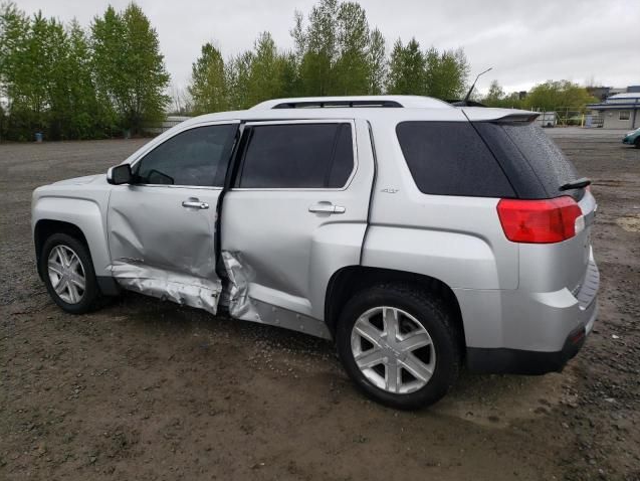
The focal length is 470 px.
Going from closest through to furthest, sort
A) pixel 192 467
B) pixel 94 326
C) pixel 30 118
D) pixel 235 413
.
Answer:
pixel 192 467 → pixel 235 413 → pixel 94 326 → pixel 30 118

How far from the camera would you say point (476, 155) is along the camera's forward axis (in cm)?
254

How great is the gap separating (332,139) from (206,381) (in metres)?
1.82

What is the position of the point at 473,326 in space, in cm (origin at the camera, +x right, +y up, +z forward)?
(82, -46, 251)

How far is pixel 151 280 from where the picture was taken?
381 centimetres

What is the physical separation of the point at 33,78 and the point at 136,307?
42.2m

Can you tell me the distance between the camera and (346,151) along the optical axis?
2.95m

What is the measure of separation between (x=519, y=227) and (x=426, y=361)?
3.10 ft

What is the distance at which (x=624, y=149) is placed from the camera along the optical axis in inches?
885

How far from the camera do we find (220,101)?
44353 millimetres

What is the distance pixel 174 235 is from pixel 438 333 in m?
2.07

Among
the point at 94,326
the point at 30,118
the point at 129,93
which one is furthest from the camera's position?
the point at 129,93

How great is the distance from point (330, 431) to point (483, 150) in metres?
1.78

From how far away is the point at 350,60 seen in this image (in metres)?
41.2

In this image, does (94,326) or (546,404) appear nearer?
(546,404)

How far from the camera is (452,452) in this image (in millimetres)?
2503

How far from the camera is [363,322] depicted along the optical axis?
284cm

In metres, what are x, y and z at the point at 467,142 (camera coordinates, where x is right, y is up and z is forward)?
(0.81, 0.54, 2.59)

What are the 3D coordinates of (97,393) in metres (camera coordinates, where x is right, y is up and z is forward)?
(-1.44, -0.99, 3.05)

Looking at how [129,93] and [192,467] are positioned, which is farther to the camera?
[129,93]

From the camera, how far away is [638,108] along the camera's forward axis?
5306cm

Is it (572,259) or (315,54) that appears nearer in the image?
(572,259)

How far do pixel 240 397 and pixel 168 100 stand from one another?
5005 cm
